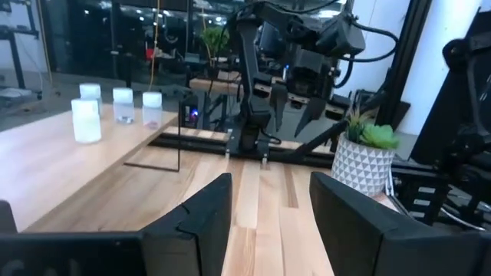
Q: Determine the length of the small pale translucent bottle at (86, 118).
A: 2.4 in
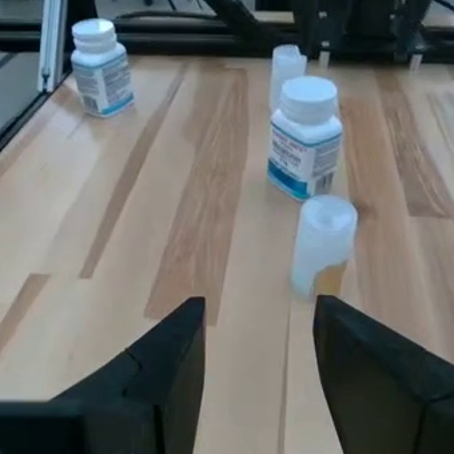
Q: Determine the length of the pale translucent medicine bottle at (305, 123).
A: 3.6 in
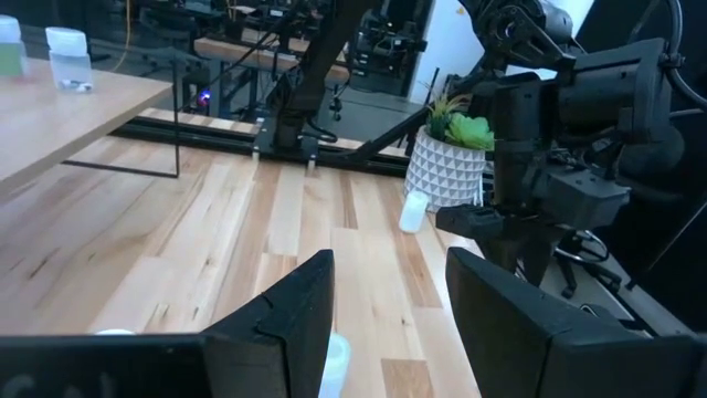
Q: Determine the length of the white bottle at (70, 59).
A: 2.4 in
